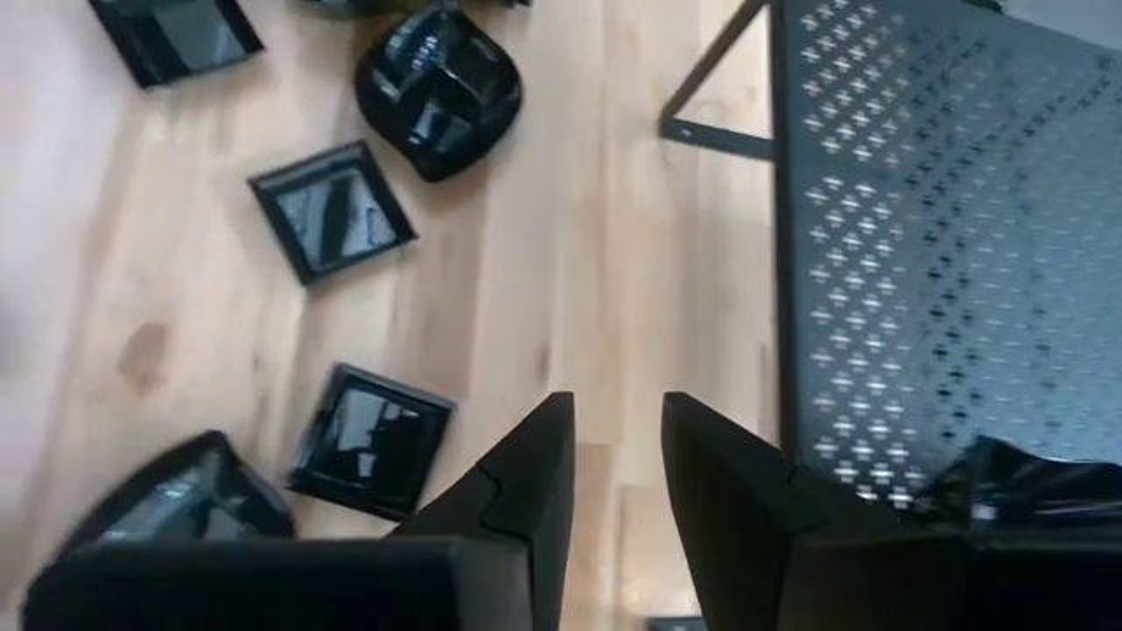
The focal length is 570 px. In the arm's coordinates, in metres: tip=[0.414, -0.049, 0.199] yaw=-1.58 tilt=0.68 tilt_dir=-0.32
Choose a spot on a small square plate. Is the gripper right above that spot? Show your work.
Small square plate: pixel (376, 432)
Spot straight below the gripper: (497, 456)
Offset right in the image ≈ -0.061 m
Offset up in the image ≈ 0.009 m
Image right, in the arm's axes = (cos(yaw), sin(yaw)) = (cos(-1.58), sin(-1.58)) = (-0.009, -1.000)
Image up, in the arm's axes = (-sin(yaw), cos(yaw)) = (1.000, -0.009)
Move = offset right · image right + offset up · image up = -0.061 · (-0.009, -1.000) + 0.009 · (1.000, -0.009) = (0.010, 0.061) m
Target = tip + move = (0.414, -0.049) + (0.010, 0.061) = (0.424, 0.012) m
Distance to move = √(0.010² + 0.061²) = 0.062 m
Lined up (within 0.02 m)? 0.062 ≥ 0.02, so no
